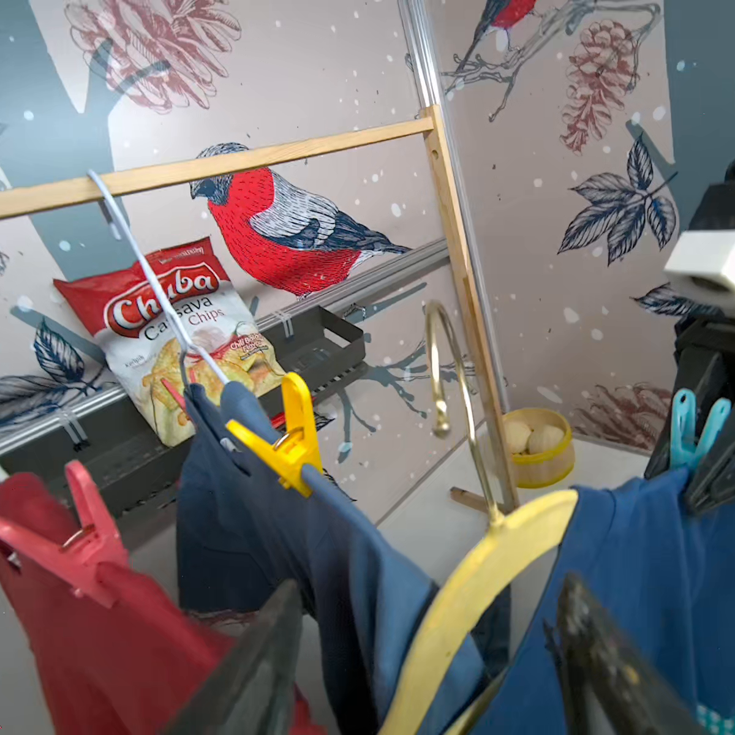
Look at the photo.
Lateral offset, tool tip to the red clothespin at pixel (x=68, y=560)? Measure in m. Answer: 0.123 meters to the left.
Tell me how far the end effector's fingertips are from the yellow clothespin at pixel (x=305, y=455). Measure in m. Answer: Around 0.078 meters.
Which way is the medium blue t-shirt at pixel (x=705, y=585) from the gripper, left or right? Answer: Right.
Determine the axial distance between the fingertips and the red clothespin at pixel (x=68, y=560). Measure in m. Answer: Around 0.036 meters.
